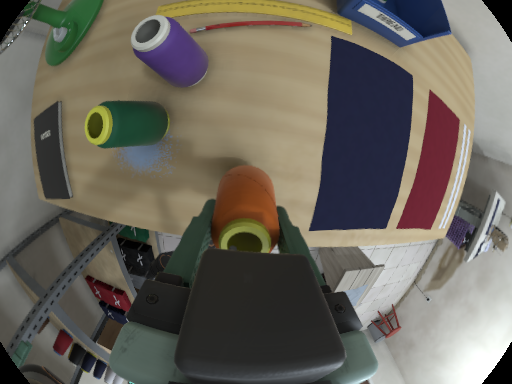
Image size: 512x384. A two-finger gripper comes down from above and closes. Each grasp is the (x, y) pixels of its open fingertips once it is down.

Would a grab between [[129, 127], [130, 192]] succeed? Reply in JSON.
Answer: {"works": false, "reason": "finger_hits_object"}

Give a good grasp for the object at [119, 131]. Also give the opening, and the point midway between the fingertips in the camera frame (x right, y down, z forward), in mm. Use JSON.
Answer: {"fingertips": [[120, 157], [124, 90]], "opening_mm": 68, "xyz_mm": [-133, -67, 132]}

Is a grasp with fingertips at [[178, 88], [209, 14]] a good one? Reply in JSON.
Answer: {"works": false, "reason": "slips"}

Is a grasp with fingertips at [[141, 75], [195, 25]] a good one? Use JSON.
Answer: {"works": true}

